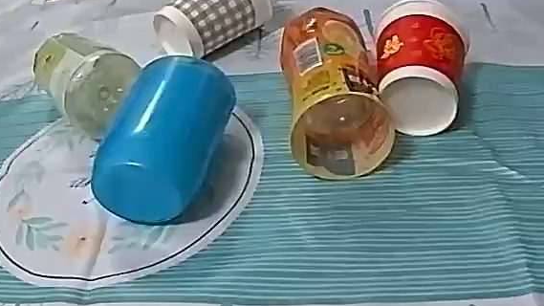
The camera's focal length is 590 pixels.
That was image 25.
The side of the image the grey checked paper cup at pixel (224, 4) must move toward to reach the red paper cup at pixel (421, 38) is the right.
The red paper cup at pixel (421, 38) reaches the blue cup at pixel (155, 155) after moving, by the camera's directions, 16.6 cm left, 8.3 cm down and 3.6 cm back.
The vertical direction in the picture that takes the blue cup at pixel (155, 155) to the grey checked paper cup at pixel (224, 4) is up.
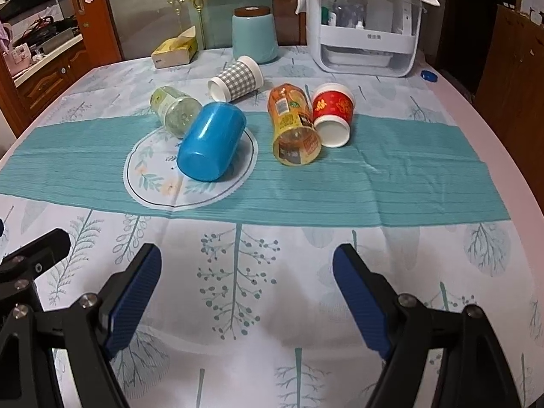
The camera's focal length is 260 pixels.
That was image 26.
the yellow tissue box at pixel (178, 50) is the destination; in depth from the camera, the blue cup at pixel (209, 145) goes farther
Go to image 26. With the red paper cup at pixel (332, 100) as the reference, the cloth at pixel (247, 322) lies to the left in the picture.
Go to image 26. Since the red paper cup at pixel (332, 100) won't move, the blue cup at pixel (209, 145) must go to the right in the image to meet it.
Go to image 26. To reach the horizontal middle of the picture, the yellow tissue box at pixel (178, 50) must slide right.
